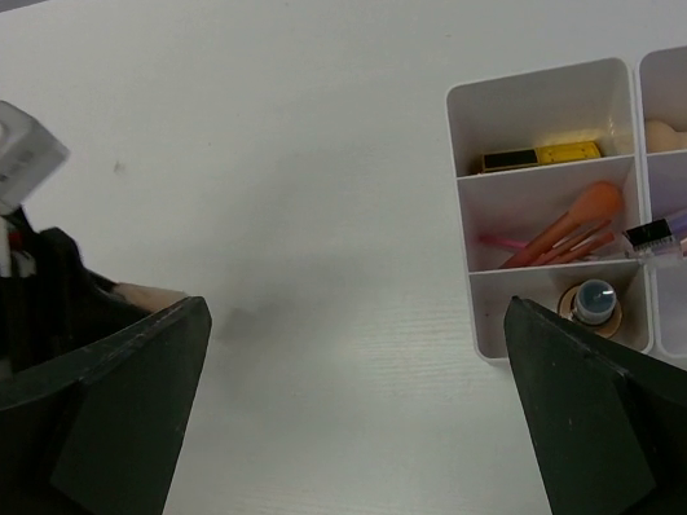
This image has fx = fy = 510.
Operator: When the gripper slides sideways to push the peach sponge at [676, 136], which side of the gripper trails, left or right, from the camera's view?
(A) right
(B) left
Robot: (B) left
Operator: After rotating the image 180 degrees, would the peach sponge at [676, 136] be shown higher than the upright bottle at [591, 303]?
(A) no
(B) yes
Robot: (A) no
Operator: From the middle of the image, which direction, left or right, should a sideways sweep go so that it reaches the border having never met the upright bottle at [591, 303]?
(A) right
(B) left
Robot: (B) left
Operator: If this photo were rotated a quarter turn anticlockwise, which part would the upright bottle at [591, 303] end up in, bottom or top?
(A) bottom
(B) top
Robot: (B) top
